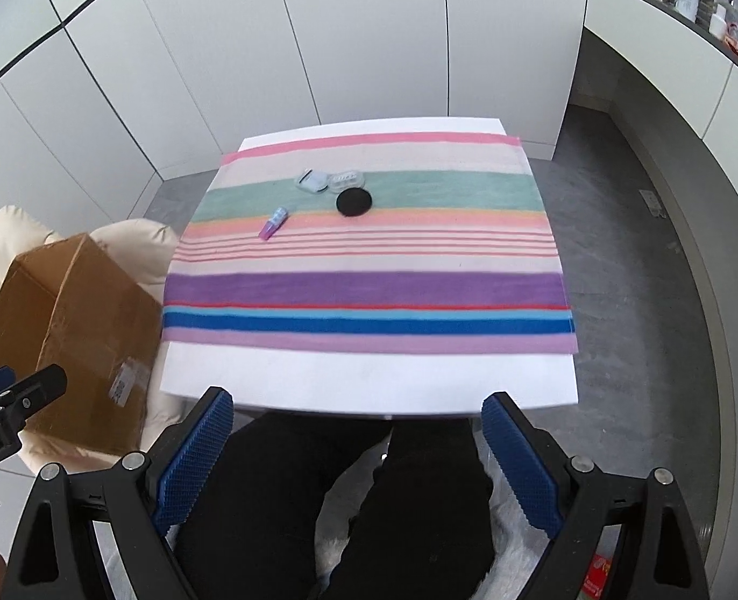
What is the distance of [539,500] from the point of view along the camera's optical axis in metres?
0.069

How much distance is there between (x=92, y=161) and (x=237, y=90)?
0.702m

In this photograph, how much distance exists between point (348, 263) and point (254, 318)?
0.497 ft

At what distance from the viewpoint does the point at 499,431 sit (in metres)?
0.098

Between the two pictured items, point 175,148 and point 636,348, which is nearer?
point 636,348

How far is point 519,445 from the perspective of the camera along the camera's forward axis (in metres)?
0.084

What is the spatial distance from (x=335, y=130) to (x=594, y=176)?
1122mm

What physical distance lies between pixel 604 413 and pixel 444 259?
70.0 cm

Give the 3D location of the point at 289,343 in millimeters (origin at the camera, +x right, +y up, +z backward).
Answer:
(-101, -56, -413)

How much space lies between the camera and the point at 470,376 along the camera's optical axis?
0.361 metres

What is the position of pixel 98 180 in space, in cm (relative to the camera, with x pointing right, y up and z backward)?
(-114.5, 53.1, -99.3)

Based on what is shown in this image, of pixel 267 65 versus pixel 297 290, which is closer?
pixel 297 290

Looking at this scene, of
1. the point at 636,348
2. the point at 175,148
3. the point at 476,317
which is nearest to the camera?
the point at 476,317

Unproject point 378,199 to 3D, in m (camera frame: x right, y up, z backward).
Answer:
(0.017, 0.159, -0.510)

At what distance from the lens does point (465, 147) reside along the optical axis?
0.550 metres

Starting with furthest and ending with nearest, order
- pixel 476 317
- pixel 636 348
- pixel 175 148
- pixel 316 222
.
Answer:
pixel 175 148
pixel 636 348
pixel 316 222
pixel 476 317

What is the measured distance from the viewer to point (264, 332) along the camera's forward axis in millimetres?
424

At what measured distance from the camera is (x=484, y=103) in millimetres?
922

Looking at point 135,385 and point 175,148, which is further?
point 175,148

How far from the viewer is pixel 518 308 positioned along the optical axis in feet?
1.282

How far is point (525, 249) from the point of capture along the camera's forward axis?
0.430 metres

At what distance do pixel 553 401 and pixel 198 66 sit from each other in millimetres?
1369

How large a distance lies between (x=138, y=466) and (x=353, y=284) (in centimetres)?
38.5
